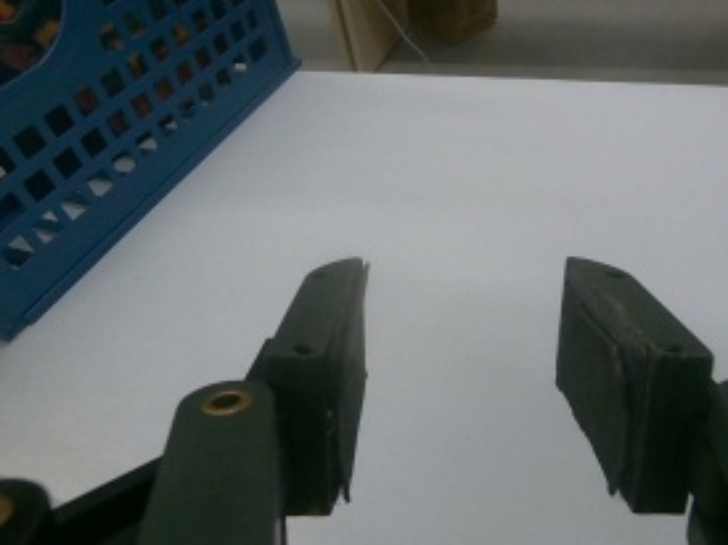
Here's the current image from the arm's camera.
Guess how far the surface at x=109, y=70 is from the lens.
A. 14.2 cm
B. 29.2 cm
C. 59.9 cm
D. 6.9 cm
B

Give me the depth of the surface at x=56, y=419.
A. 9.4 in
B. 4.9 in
A

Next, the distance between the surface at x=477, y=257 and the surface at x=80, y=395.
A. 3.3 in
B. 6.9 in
B

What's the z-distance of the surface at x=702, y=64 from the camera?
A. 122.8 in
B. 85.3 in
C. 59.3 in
C

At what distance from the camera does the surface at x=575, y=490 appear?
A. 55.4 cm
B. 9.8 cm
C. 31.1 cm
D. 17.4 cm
D

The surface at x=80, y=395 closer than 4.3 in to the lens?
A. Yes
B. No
B

